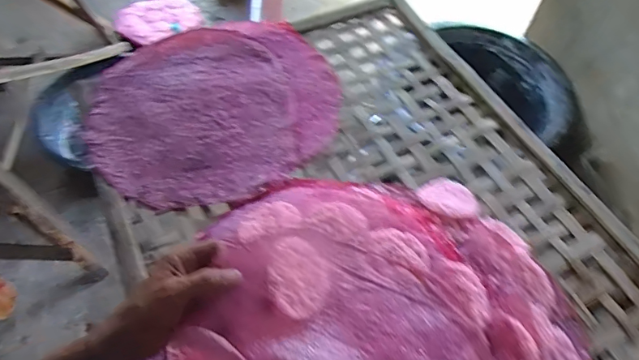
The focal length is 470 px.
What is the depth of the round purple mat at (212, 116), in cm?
73.7
